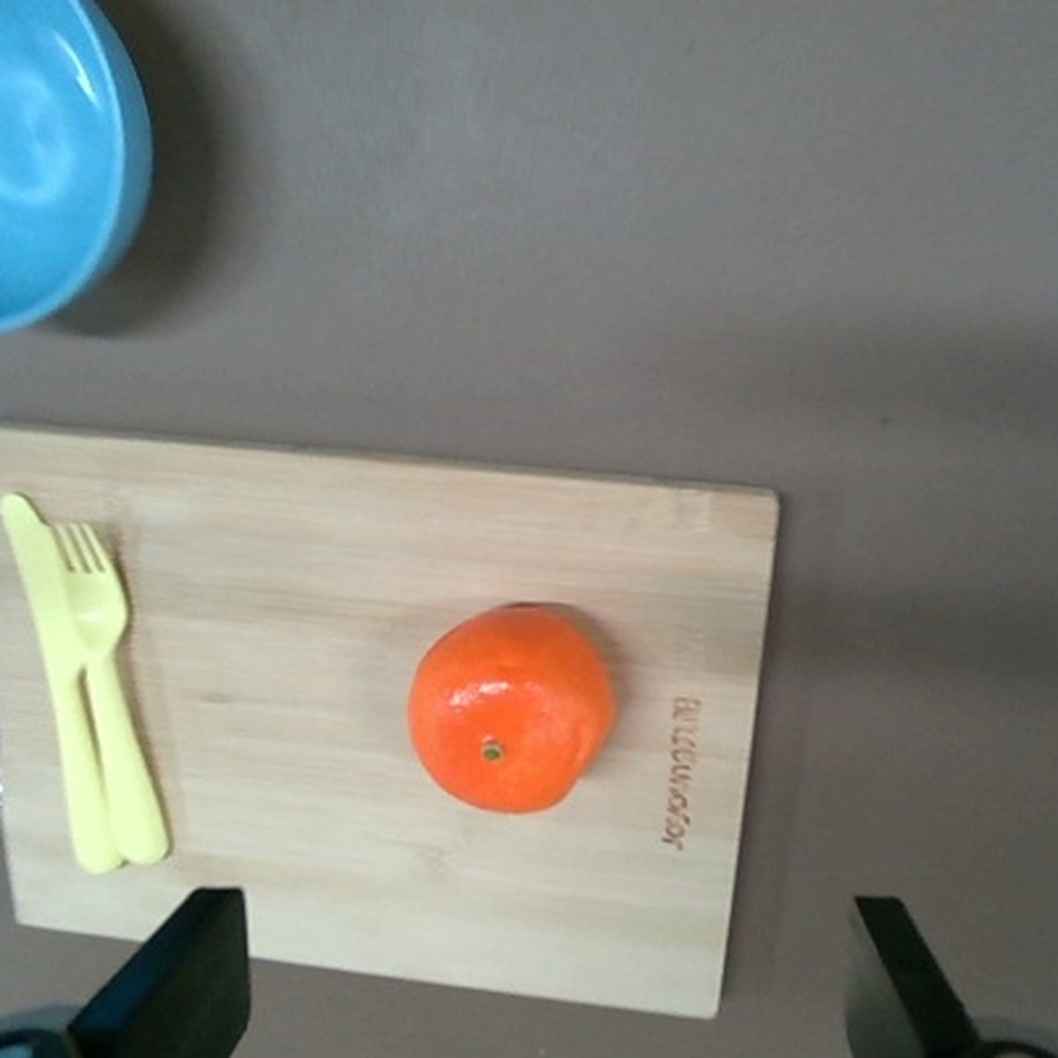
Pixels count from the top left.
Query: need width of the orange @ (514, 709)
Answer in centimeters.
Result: 7.1cm
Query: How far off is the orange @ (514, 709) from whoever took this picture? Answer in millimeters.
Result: 355mm
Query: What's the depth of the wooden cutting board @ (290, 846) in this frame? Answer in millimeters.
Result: 449mm
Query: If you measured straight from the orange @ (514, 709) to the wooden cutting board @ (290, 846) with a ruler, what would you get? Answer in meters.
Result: 0.161m
